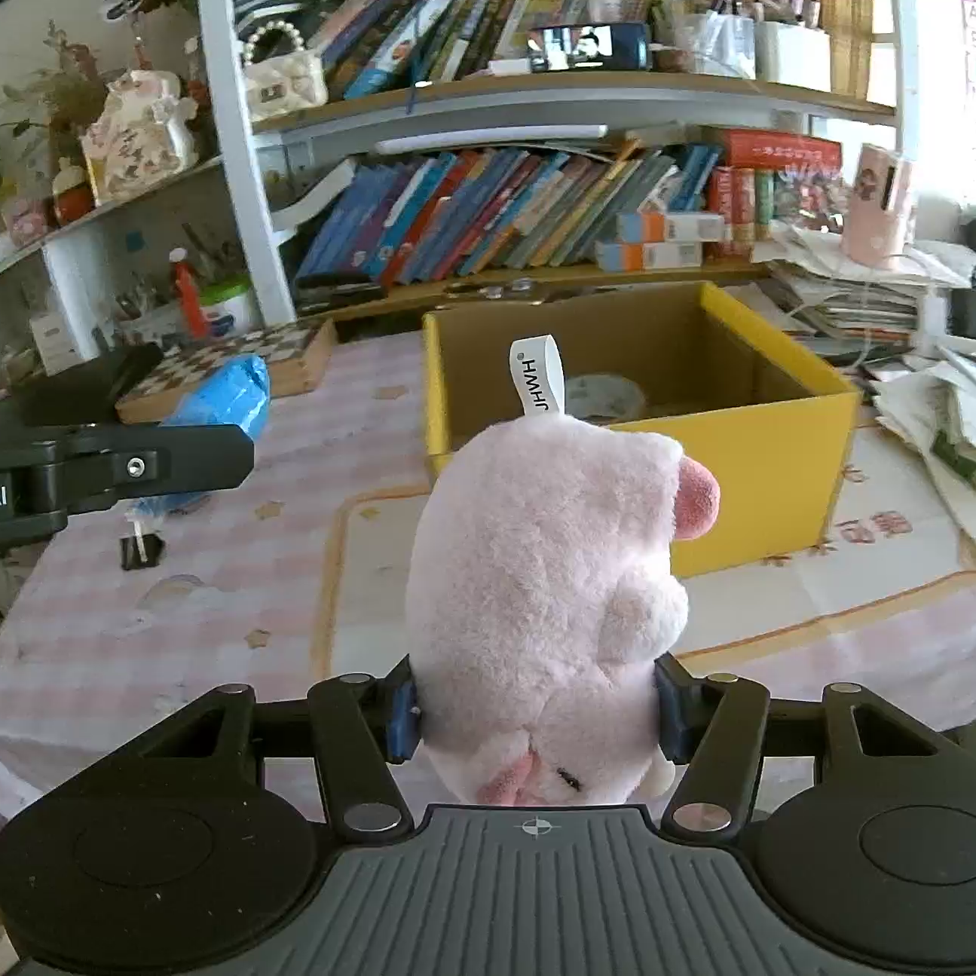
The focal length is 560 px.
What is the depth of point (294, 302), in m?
0.697
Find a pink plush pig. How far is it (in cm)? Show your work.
Location: (546, 600)
Endpoints: (406, 587), (681, 635)
Apparent span = √((681 - 406)² + (635 - 587)²) = 279 px
Real span ≈ 5.7 cm
Depth = focal length · real span / apparent span = 560 · 5.7 / 279 = 11.4 cm
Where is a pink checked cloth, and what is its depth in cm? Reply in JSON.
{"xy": [161, 622], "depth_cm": 33.9}
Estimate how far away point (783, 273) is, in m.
0.629
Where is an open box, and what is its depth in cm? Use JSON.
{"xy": [764, 464], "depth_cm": 29.4}
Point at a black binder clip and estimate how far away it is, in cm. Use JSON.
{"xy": [140, 551], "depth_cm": 38.7}
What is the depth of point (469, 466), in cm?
11.6
